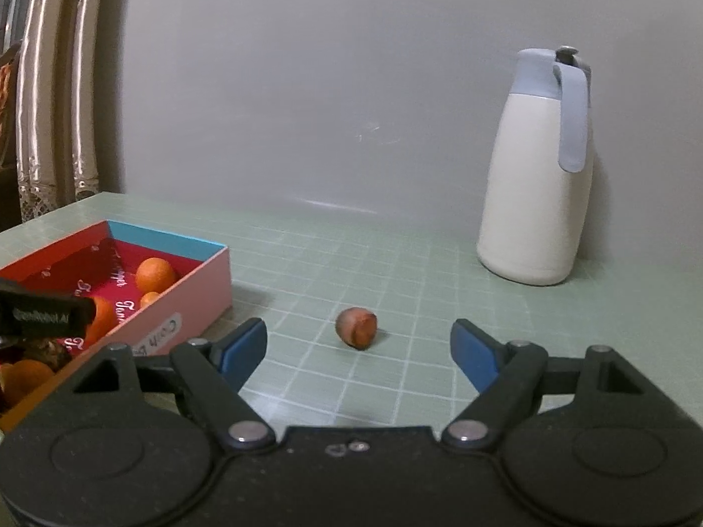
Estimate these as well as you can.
Between the jug and the brown fruit near 356,324, which is tinier in actual size?
=> the brown fruit
I need the box near 98,261 at the brown fruit near 356,324. Do I move it left or right in the picture?
=> right
Across the image, toward the jug, which way does the brown fruit near 356,324 need to go? Left or right?
=> right
Judging by the image, which way, down or up, should the jug go to reach the box near 98,261?
=> down
in the photo, does the jug have to go down or up to get to the brown fruit near 356,324?
=> down
